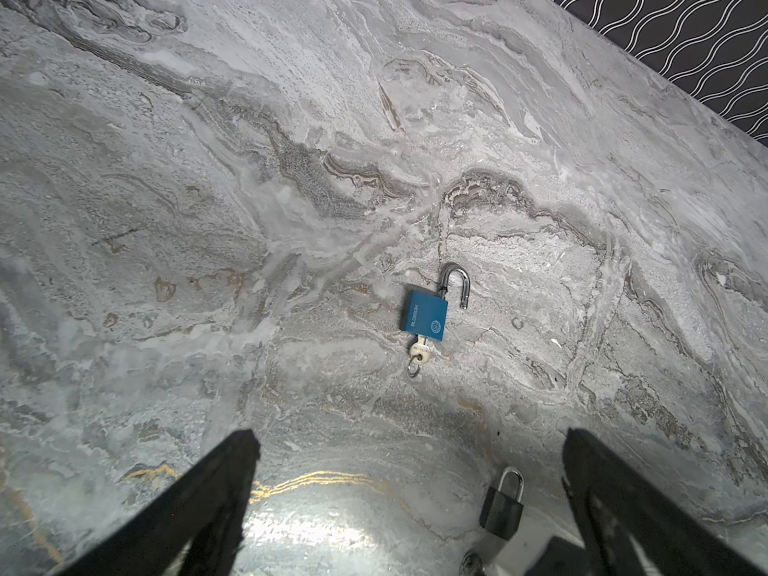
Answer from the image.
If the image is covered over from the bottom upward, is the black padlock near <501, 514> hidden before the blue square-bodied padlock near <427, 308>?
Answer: yes
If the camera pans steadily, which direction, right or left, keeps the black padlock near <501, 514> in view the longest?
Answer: right
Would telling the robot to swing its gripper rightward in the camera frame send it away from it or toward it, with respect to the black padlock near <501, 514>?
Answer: toward it
